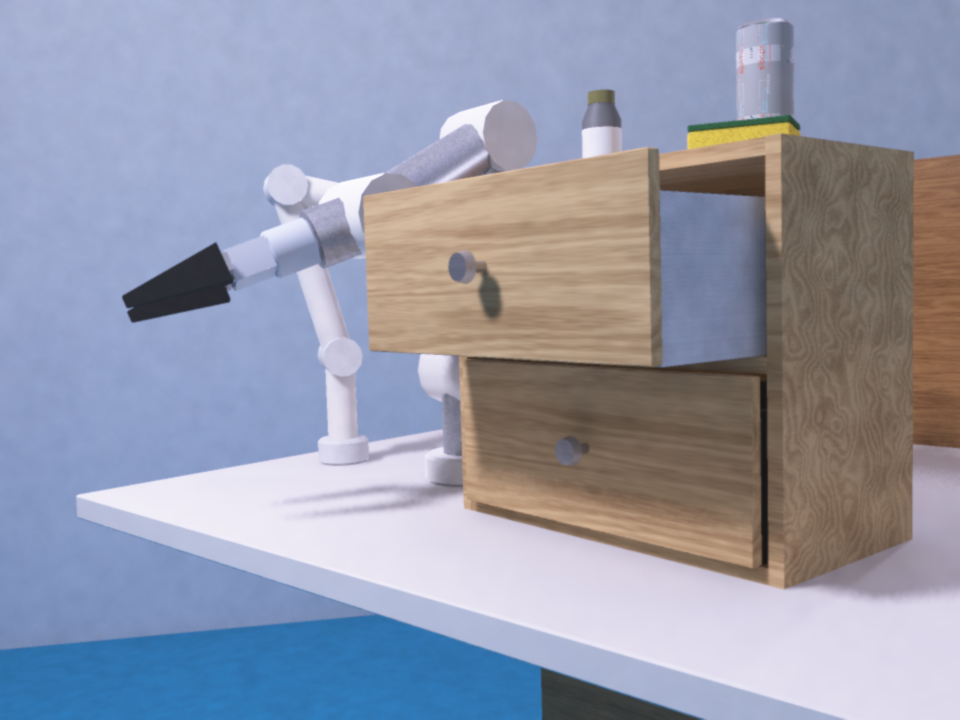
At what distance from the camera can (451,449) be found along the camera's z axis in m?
1.193

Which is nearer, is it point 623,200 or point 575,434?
point 623,200

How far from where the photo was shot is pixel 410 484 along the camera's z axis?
119.4cm

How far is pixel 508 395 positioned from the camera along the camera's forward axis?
0.966 metres

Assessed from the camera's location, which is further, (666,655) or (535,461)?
(535,461)

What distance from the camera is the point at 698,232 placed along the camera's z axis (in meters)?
0.697

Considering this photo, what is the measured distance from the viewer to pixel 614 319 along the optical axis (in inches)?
27.17

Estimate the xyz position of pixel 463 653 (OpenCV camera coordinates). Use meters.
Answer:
(-0.054, 0.954, 3.102)

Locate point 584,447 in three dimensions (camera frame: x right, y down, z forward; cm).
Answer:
(9.6, 8.1, 87.8)

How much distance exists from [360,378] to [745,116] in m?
2.631

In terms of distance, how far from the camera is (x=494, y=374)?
0.980 m

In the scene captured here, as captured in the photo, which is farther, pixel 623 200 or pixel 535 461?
pixel 535 461

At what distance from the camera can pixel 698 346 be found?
0.702 metres

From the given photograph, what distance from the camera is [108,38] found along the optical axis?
319.6cm

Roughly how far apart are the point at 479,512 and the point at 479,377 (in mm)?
151

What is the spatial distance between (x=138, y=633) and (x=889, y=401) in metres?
3.090

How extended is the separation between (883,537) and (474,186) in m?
0.473
